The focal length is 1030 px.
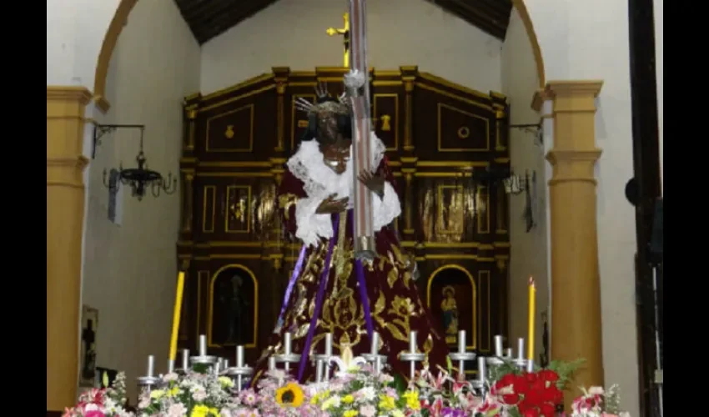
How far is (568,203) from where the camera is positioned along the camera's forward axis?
756cm

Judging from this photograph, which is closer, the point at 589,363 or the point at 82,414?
the point at 82,414

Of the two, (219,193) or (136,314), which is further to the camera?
(219,193)

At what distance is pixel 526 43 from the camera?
1138cm

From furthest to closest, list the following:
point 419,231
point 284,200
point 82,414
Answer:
point 419,231
point 284,200
point 82,414

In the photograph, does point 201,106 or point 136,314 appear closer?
point 136,314

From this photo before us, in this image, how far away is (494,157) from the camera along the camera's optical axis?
42.2 ft

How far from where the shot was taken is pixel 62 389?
286 inches

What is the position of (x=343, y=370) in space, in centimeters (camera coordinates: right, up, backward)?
(-4, -60, -381)

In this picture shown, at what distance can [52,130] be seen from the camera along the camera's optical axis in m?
7.69

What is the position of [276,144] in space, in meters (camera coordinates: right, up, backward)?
(-0.99, 0.81, -13.02)

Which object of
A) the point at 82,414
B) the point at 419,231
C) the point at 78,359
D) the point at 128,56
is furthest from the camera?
the point at 419,231

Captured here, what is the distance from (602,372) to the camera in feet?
24.0

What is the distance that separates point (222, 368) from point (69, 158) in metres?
3.42

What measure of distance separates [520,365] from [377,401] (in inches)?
25.9

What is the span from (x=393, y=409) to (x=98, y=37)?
5.10 metres

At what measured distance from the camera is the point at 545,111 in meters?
7.78

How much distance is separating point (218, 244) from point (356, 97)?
8.26 m

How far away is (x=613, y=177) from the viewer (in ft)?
25.0

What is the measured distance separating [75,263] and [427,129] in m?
6.48

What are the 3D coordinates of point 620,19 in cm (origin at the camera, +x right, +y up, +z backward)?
(199, 142, -771)

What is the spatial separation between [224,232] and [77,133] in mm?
5289

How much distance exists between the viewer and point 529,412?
3373mm
